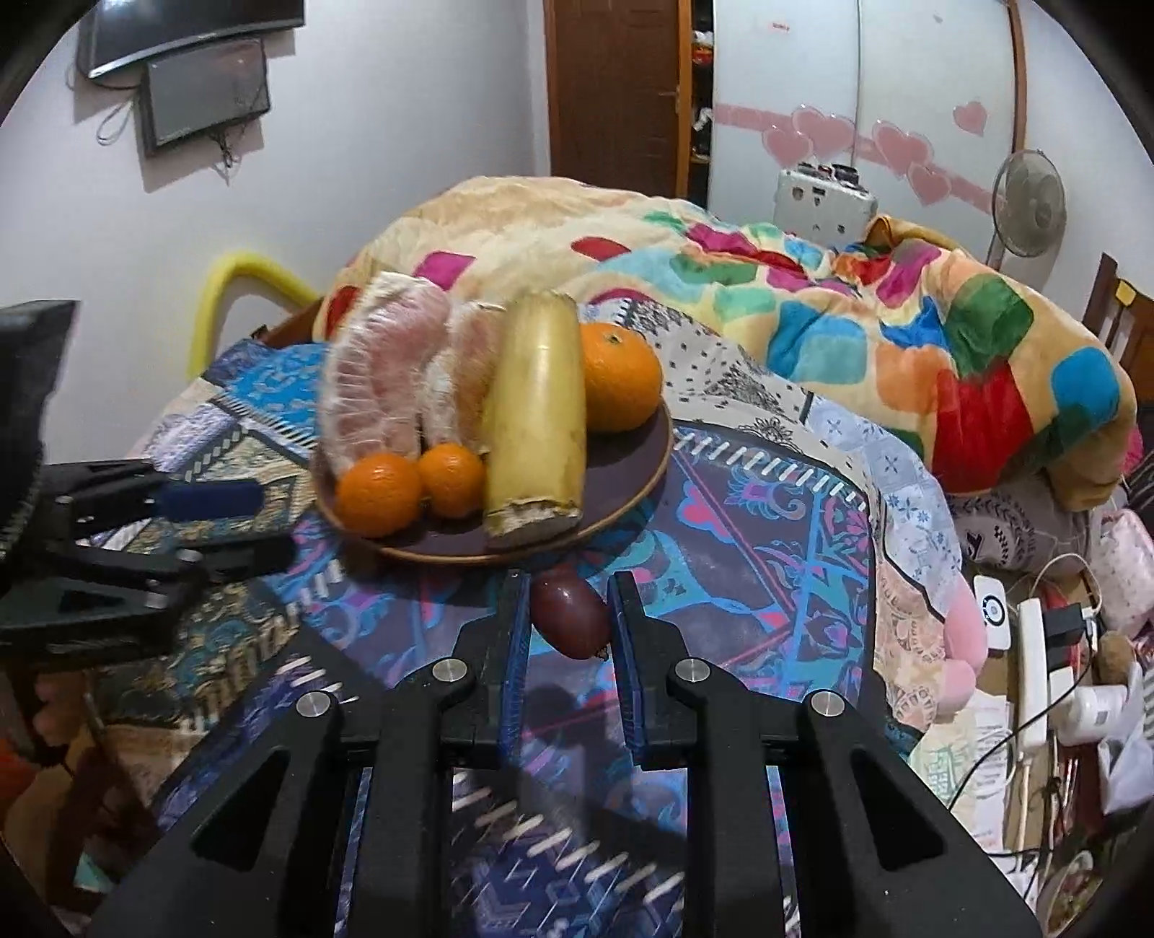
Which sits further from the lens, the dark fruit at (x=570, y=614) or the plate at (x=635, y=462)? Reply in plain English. Seen from the camera, of the plate at (x=635, y=462) and the dark fruit at (x=570, y=614) the further one is the plate.
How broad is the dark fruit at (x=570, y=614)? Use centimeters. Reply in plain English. Width-wise, the dark fruit at (x=570, y=614) comes in at 1.9 centimeters.
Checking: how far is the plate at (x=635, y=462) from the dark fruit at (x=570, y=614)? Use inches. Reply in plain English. distance from the plate at (x=635, y=462) to the dark fruit at (x=570, y=614) is roughly 4.5 inches
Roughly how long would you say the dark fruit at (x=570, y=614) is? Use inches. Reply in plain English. Physically, the dark fruit at (x=570, y=614) is about 1.1 inches in length.
